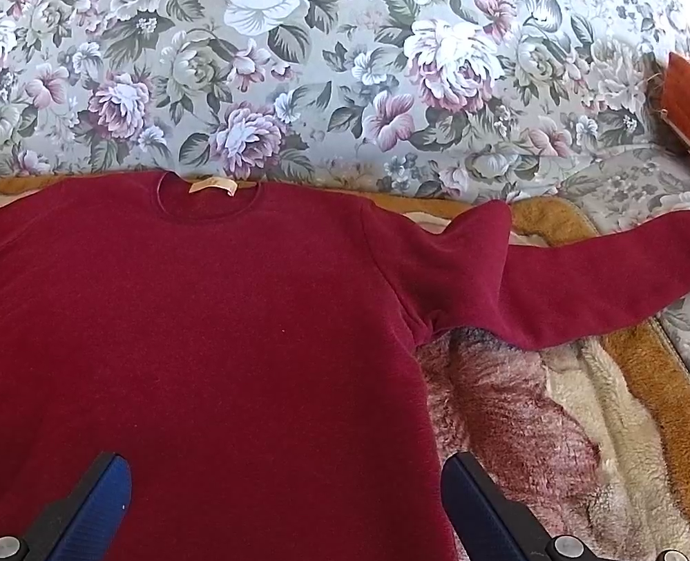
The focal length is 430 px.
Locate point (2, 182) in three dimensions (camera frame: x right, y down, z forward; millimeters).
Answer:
(-411, -141, 393)

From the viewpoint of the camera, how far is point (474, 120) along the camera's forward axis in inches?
17.94

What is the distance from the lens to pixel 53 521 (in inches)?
2.49

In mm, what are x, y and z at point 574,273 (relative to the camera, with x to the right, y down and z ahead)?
(214, -14, 358)

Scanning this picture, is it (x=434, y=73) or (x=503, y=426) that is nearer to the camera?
(x=503, y=426)

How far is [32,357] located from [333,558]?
0.692 ft

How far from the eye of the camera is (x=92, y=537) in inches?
2.78

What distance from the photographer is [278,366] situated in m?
0.236

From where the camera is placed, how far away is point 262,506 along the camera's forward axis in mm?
167

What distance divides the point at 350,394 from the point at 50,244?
279 millimetres

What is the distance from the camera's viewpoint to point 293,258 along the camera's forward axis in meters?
0.324

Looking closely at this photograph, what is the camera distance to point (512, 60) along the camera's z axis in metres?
0.446

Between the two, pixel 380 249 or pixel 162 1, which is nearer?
pixel 380 249

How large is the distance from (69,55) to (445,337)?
51.3cm

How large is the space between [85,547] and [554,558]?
0.100 meters

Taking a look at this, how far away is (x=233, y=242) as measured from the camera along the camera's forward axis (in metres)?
0.337

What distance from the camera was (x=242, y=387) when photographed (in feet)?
0.725

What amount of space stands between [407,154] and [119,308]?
0.349 m

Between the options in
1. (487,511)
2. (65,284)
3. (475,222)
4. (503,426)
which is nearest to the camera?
(487,511)

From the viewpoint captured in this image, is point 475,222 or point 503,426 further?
point 475,222

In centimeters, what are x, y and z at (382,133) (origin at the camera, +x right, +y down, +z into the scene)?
(4.5, -16.3, 45.6)

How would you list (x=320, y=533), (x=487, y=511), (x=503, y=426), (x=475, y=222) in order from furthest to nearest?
(x=475, y=222)
(x=503, y=426)
(x=320, y=533)
(x=487, y=511)

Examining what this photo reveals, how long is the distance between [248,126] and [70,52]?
251mm
